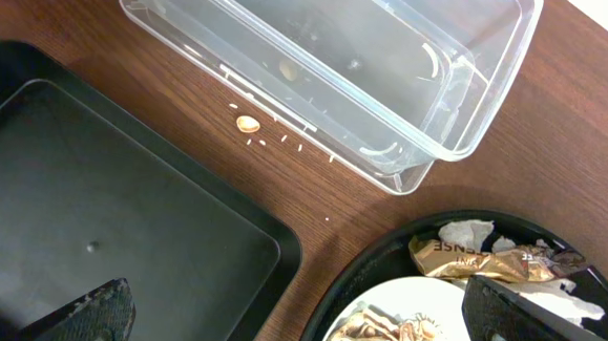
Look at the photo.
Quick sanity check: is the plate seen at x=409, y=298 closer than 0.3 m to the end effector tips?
yes
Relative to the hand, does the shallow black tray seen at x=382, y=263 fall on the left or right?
right
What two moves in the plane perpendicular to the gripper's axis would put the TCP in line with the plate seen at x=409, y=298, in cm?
8.9 cm right, then 14.3 cm down
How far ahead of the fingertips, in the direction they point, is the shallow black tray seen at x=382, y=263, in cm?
16.6 cm
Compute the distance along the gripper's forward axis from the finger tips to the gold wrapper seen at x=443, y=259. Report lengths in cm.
14.5 cm
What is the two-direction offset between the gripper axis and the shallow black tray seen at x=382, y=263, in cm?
7.2 cm right, then 13.1 cm down
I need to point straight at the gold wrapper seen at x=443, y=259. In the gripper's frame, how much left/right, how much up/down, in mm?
115 mm right, then 109 mm down
